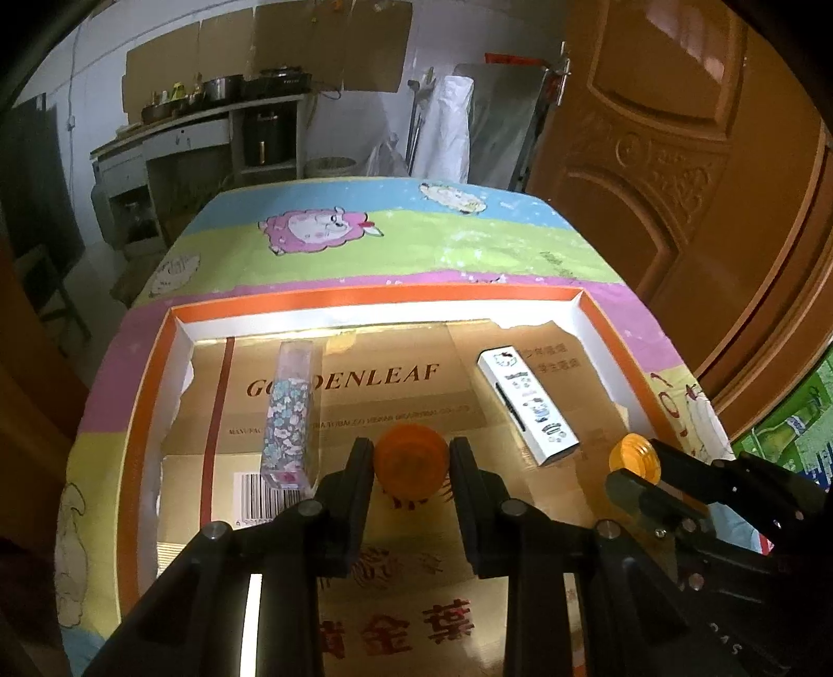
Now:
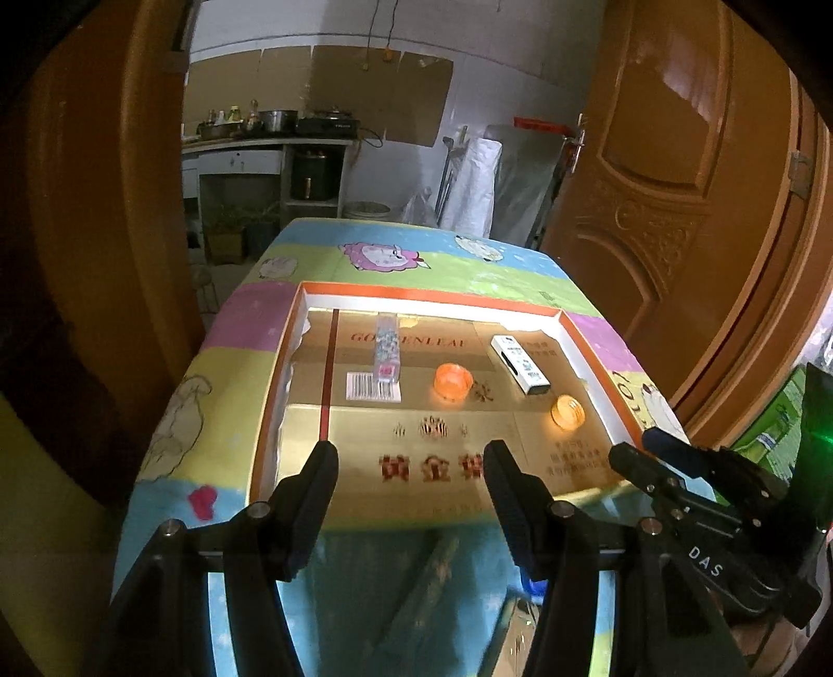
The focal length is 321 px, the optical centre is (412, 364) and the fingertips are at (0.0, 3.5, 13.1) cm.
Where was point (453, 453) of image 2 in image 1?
[414, 607]
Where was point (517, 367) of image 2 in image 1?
[523, 416]
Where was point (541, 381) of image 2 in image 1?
[565, 441]
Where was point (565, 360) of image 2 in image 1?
[592, 372]
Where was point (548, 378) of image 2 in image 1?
[574, 425]
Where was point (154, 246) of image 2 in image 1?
out of view
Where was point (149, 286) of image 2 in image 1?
out of view
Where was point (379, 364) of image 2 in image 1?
[270, 469]
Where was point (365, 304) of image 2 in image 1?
[271, 324]
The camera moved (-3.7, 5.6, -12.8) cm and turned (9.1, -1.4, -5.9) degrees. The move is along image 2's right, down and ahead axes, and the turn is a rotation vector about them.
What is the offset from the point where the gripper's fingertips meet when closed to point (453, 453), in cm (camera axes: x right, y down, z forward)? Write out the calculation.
Same point in image 1: (414, 607)
Lens distortion: too large to triangulate
Estimated depth: about 21.8 cm
Right of the camera: about 2.8 cm
Down from the camera: about 6.3 cm
From the fingertips = (right, down, depth) - fingertips = (2.8, 6.3, 21.8) - (0.0, 3.5, 13.1) = (2.8, 2.8, 8.7) cm
Between the fingers? no
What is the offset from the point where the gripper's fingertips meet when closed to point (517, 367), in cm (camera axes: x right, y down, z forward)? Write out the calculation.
Same point in image 1: (523, 416)
Lens distortion: small
Corrected for the turn = (523, 416) rotated by (-9.1, 1.4, 5.9) degrees = (528, 483)
Shift in y = 483 - 367 = 116 px
Pixels from centre = 483 - 364 = 119 px
Depth = (focal length * move down - pixels from centre * move ahead) / shift = (321 * 5.6 - 119 * (-12.8)) / 116 = (1797.6 - (-1523.2)) / 116 = 3320.8 / 116 = 28.6 cm
Right of the camera: about 9.7 cm
Down from the camera: about 0.4 cm
From the fingertips = (right, down, depth) - fingertips = (9.7, 0.4, 28.6) - (0.0, 3.5, 13.1) = (9.7, -3.1, 15.5) cm
Between the fingers? no
